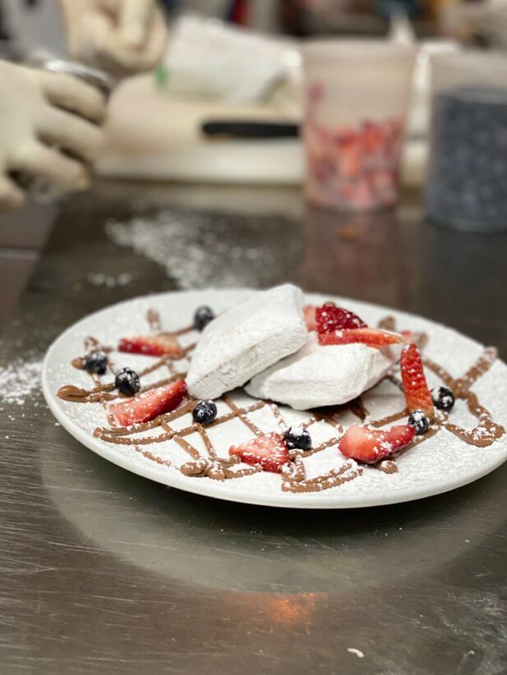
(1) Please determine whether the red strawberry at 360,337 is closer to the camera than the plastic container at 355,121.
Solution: yes
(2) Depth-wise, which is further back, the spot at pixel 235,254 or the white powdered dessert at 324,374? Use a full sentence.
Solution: Depth comparison of the spot at pixel 235,254 and the white powdered dessert at 324,374: the farther is the spot at pixel 235,254.
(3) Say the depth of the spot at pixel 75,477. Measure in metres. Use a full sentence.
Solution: Seen from the camera, the spot at pixel 75,477 lies at a depth of 0.623 metres.
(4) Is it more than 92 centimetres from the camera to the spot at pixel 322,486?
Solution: no
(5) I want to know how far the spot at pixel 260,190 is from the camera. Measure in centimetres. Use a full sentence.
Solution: The spot at pixel 260,190 appears at a camera distance of 120.8 centimetres.
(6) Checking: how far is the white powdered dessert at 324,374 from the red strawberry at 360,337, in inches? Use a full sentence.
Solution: The Euclidean distance from the white powdered dessert at 324,374 to the red strawberry at 360,337 measures 1.3 inches.
